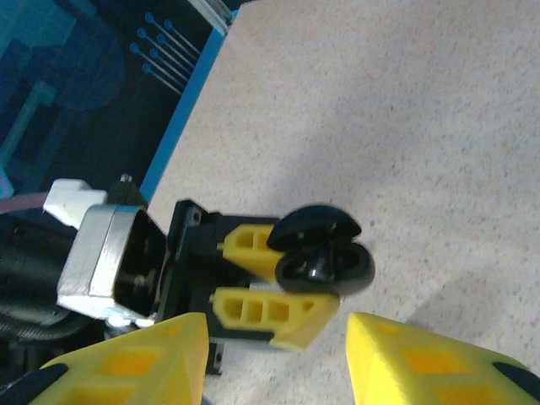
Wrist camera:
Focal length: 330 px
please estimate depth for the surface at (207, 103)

67.8 cm.

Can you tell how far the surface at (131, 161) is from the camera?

71.1 cm from the camera.

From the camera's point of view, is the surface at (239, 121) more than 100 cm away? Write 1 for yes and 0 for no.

0

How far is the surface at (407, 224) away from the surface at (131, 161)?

~58.3 cm

